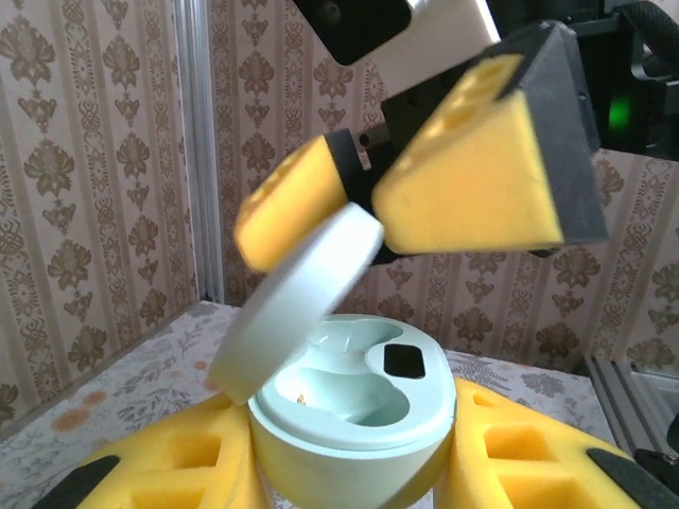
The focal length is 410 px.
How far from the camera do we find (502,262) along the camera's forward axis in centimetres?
68.9

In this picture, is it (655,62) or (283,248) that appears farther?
(655,62)

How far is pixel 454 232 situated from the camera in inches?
3.52

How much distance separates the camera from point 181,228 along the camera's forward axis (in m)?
0.797

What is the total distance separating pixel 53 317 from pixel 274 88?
492 mm

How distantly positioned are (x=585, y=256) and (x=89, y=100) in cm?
76.8

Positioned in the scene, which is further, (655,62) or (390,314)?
(390,314)

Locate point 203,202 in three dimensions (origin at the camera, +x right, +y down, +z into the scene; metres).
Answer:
(-0.274, -0.104, 0.808)

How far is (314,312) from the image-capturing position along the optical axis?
6.3 centimetres

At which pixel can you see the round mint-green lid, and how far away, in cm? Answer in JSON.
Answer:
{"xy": [296, 302], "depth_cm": 6.2}

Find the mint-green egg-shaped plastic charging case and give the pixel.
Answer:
(355, 419)

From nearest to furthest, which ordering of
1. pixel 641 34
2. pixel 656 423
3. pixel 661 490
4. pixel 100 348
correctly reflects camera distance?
pixel 661 490, pixel 641 34, pixel 656 423, pixel 100 348

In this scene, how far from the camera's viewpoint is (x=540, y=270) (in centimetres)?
67.4

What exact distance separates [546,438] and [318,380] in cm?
4.1

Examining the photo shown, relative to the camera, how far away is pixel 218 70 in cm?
73.5

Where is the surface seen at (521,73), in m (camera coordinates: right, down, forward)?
(0.040, -0.040, 0.091)

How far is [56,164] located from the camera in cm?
53.7

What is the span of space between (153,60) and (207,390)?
0.526 m

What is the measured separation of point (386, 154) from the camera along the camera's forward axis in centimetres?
19.0
